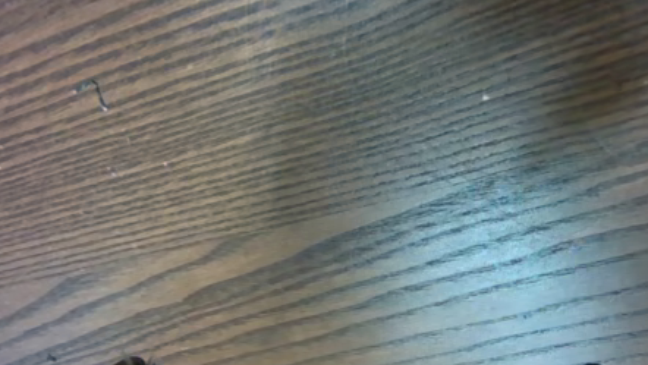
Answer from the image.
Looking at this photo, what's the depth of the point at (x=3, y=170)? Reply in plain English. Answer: The camera sees the point at (x=3, y=170) at a depth of 0.170 m.
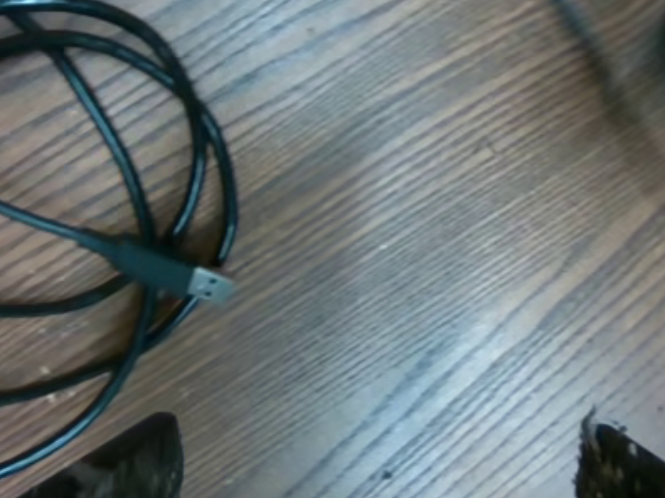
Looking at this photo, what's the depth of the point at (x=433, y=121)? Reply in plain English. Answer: The camera sees the point at (x=433, y=121) at a depth of 0.201 m.
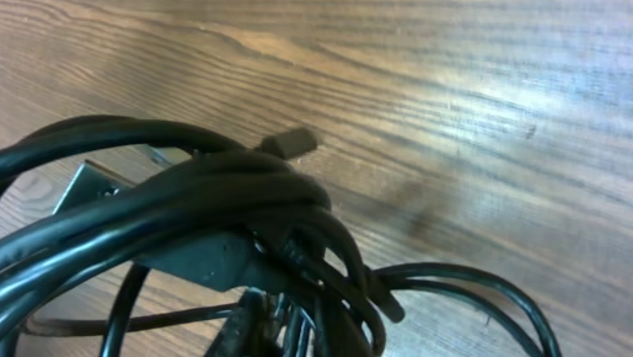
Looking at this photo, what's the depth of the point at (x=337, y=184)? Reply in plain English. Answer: The camera sees the point at (x=337, y=184) at a depth of 0.223 m.
